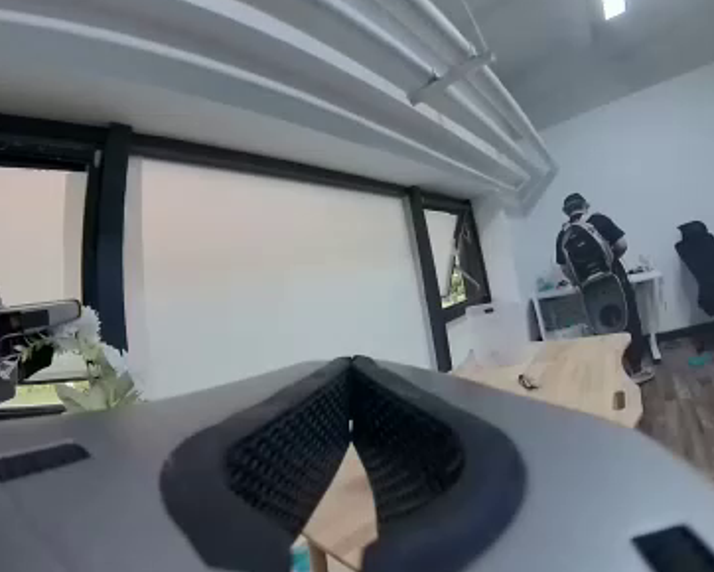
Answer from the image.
Does the spot at pixel column 452, row 127 or the spot at pixel column 417, row 344 sit farther from the camera? The spot at pixel column 417, row 344
Find the depth of the spot at pixel column 135, row 285. [feet] About 2.7ft
i need the depth for the spot at pixel column 527, row 204
[feet] About 9.2ft
Check if the spot at pixel column 419, row 267 is closer to camera than the spot at pixel column 555, row 97. Yep
What is the distance between the camera and the spot at pixel column 582, row 70? [feet] About 6.7ft
